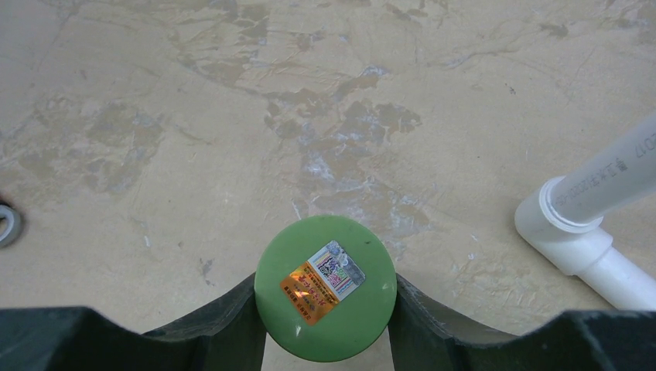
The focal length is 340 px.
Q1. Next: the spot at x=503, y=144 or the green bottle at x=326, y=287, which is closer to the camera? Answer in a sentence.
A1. The green bottle at x=326, y=287 is closer.

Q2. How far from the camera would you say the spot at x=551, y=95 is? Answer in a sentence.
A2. That's 264 millimeters.

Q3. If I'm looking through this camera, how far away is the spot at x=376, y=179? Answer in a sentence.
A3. I'd say 250 millimeters.

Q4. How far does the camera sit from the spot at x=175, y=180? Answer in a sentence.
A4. I'd say 266 millimeters.

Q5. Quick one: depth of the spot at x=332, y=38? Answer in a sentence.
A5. That's 308 millimeters.

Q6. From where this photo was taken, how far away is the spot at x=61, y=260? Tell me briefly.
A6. Somewhere near 249 millimeters.

